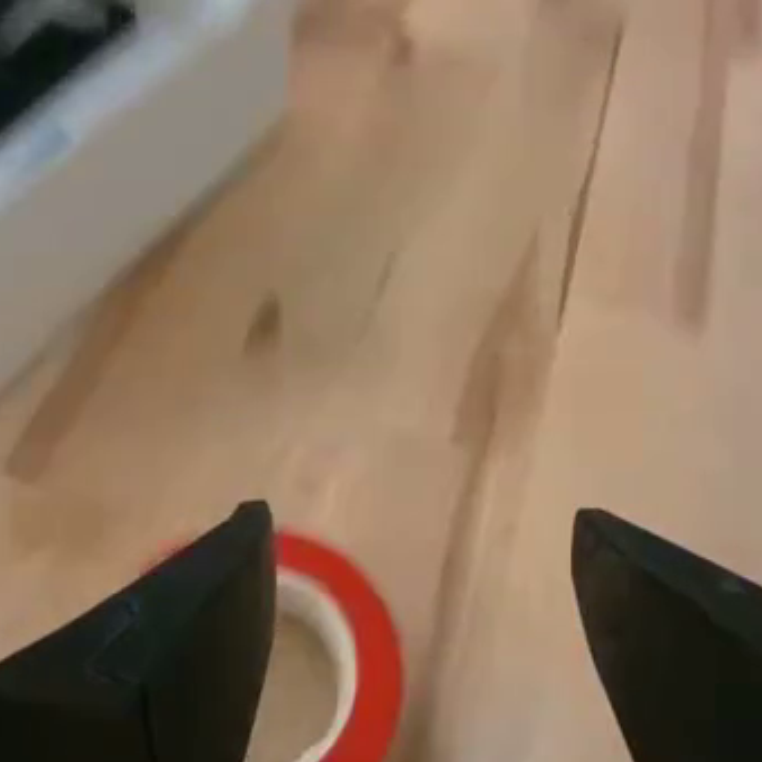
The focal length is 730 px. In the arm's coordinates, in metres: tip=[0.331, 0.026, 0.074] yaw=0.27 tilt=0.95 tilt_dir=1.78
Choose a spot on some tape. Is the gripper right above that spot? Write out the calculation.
Tape: at (327, 596)
Where the gripper would land: (390, 641)
Gap right in the picture ≈ -0.013 m
Gap up in the picture ≈ 0.009 m
Picture right, in the arm's axes = (cos(yaw), sin(yaw)) = (cos(0.27), sin(0.27)) = (0.964, 0.267)
Picture up, in the arm's axes = (-sin(yaw), cos(yaw)) = (-0.267, 0.964)
Move = gap right × picture right + gap up × picture up = -0.013 × (0.964, 0.267) + 0.009 × (-0.267, 0.964) = (-0.015, 0.005) m
Goal = tip + move = (0.331, 0.026) + (-0.015, 0.005) = (0.316, 0.031) m
Distance to move = √((-0.015)² + 0.005²) = 0.016 m
Lined up (within 0.02 m)? 0.016 < 0.02, so yes
